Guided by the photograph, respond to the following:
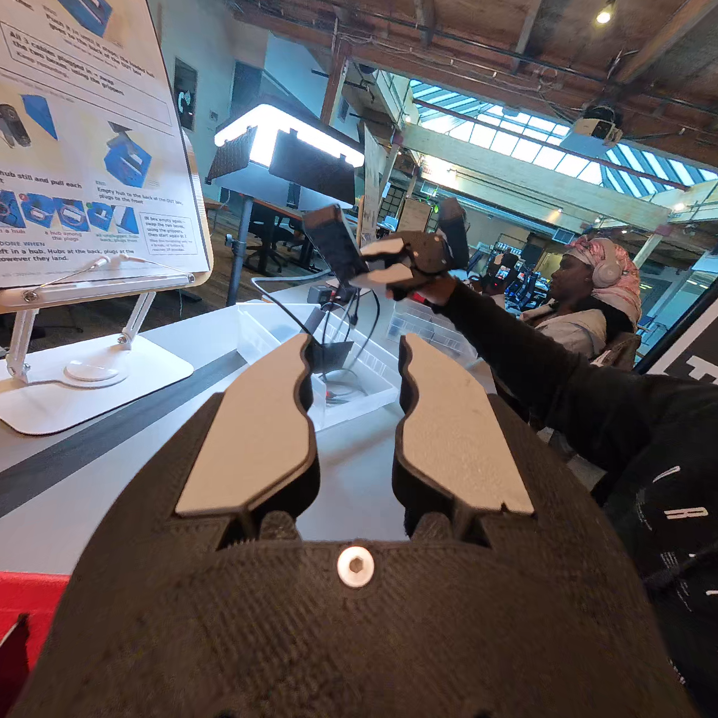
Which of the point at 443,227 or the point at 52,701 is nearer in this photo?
the point at 52,701

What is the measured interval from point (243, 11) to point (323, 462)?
6817 mm

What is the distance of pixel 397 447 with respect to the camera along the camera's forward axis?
0.076 metres

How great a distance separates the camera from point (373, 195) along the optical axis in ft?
4.164

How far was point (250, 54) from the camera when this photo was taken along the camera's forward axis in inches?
190.56

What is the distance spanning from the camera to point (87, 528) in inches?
11.18

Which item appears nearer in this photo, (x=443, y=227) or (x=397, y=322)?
(x=443, y=227)

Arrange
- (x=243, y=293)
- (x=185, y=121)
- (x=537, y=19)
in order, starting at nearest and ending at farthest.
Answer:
(x=243, y=293)
(x=537, y=19)
(x=185, y=121)

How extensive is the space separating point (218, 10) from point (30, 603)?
6.955m

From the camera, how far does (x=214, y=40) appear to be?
14.859ft

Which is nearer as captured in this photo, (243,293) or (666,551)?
(666,551)

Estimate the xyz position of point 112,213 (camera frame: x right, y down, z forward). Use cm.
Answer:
(-29.7, -17.6, 36.6)

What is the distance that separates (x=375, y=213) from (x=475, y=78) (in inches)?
179.22

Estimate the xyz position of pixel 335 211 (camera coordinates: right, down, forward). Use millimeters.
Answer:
(-26, -165, 341)

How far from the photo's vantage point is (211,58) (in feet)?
15.119

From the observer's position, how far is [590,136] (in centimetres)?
361.3

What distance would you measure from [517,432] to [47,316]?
2.310m

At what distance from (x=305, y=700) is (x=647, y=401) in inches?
22.49

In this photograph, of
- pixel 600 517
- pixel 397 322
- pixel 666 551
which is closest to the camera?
pixel 600 517

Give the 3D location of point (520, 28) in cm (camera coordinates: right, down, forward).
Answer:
(192.0, -393.0, 362.1)

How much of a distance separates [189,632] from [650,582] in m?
0.469

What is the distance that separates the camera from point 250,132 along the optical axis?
49.6cm

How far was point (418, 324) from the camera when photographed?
93.0cm
